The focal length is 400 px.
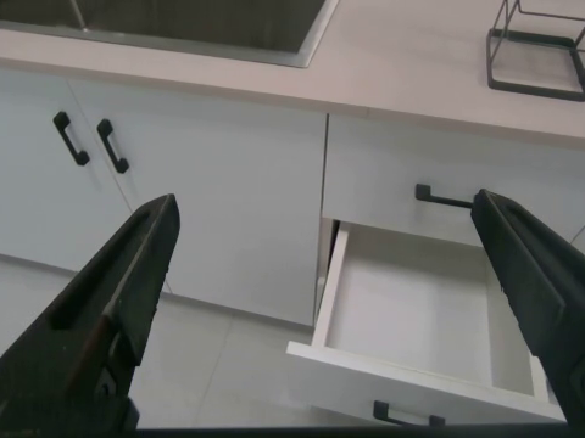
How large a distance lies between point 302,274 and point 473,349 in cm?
35.7

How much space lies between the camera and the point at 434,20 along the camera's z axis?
0.655 metres

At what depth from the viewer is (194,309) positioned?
1187 millimetres

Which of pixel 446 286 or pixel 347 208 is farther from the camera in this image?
pixel 446 286

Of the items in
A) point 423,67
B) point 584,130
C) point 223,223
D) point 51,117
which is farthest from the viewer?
point 223,223

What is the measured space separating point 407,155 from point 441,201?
0.089 meters

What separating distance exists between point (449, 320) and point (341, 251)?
0.267 meters

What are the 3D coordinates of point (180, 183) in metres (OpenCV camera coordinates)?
(-0.198, -0.064, 0.718)

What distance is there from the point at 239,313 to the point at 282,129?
74.3 centimetres

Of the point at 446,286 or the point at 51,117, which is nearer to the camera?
the point at 51,117

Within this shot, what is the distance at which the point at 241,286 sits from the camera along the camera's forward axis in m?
0.970

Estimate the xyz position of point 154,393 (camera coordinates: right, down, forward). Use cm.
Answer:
(-35.9, 45.2, 104.8)

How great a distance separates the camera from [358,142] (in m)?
0.556

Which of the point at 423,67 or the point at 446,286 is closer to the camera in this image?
the point at 423,67

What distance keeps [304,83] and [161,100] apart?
8.13 inches

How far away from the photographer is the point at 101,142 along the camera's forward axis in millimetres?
685

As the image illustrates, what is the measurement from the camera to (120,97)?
0.595 metres

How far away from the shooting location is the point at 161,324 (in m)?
1.157

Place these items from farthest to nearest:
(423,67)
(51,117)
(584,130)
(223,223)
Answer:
(223,223)
(51,117)
(423,67)
(584,130)

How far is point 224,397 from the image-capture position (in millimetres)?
1040

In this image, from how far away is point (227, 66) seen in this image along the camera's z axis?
55.1cm

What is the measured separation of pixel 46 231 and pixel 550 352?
3.653 feet

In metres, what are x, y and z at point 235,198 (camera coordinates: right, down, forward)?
(-0.101, -0.036, 0.717)
